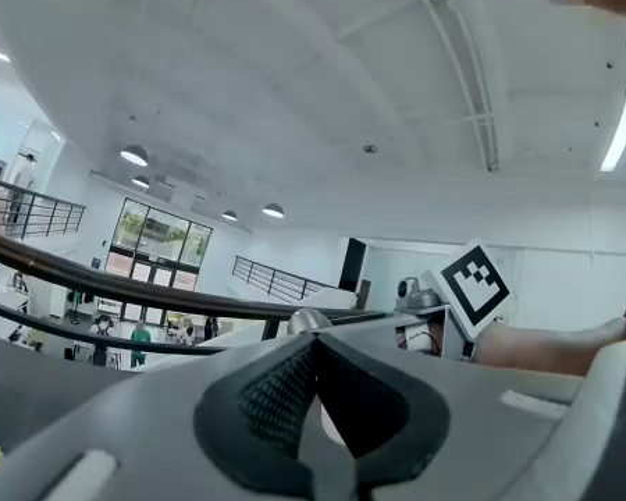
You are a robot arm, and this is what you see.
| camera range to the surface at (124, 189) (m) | 5.11 |
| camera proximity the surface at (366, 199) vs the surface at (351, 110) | surface at (351, 110) |
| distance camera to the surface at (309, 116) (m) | 3.10 |
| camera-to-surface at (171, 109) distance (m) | 3.17 |
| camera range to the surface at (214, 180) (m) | 6.11 |
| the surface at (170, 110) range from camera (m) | 3.21 |
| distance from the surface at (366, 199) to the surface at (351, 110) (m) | 2.01 |
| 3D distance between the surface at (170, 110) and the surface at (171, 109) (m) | 0.07 |
